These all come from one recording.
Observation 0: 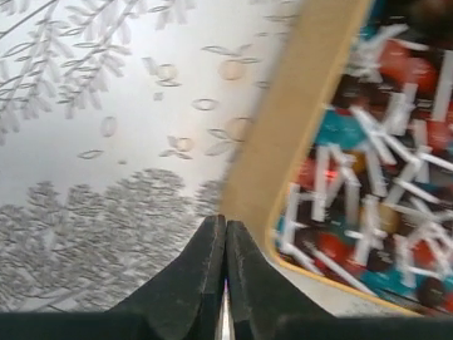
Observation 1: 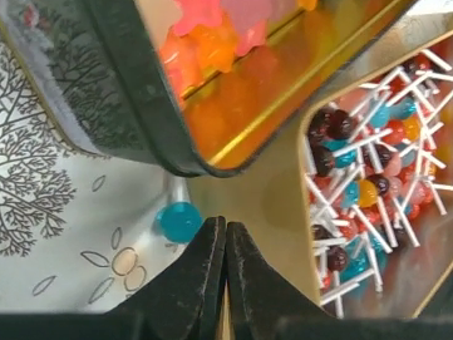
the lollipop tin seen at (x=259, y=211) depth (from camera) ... 6 inches
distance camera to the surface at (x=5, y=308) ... 5 inches
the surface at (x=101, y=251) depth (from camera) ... 6 inches
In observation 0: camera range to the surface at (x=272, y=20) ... 8 inches
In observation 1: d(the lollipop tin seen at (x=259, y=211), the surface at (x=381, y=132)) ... 5 inches
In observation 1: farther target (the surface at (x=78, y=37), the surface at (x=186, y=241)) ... The surface at (x=186, y=241)
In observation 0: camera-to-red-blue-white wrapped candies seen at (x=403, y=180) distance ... 8 inches
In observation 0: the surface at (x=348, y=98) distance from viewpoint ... 8 inches
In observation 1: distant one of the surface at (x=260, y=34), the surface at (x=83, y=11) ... The surface at (x=260, y=34)
